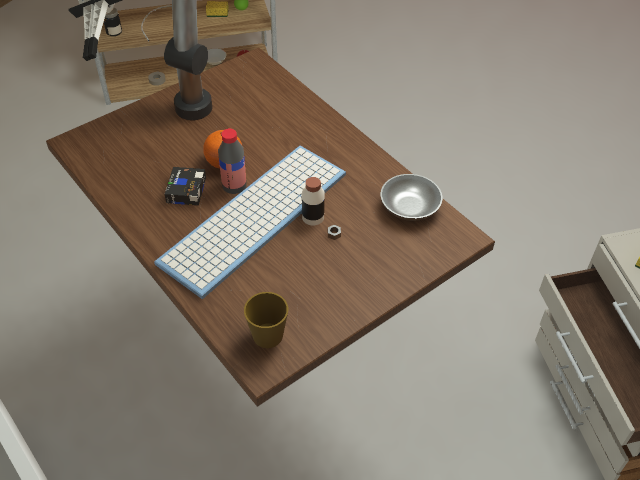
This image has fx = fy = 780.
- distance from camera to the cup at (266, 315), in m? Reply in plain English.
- 1.41 m or so.
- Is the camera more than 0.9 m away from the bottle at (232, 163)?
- yes
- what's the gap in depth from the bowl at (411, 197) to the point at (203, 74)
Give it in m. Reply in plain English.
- 0.27 m.
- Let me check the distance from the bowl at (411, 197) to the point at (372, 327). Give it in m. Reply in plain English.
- Best guess: 0.33 m.
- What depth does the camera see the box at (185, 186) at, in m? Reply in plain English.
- Somewhere near 1.62 m.
